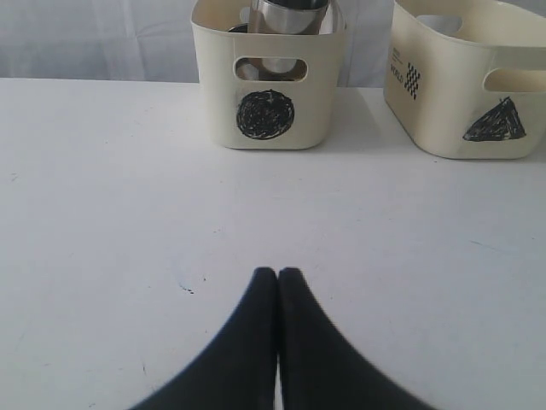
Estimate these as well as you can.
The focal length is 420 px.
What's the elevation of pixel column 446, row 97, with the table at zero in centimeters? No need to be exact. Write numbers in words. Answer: eight centimetres
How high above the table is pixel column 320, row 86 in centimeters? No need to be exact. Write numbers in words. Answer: nine centimetres
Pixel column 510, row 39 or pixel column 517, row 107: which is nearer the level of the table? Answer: pixel column 517, row 107
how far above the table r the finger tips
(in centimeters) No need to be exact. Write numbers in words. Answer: sixteen centimetres
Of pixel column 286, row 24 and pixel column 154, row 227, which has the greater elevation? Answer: pixel column 286, row 24
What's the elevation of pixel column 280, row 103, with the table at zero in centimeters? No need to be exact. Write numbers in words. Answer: seven centimetres
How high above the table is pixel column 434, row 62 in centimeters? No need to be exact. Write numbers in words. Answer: eleven centimetres
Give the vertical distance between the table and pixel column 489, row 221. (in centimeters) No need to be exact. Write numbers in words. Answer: zero centimetres
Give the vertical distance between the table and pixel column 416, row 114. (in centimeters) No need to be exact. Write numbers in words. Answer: four centimetres
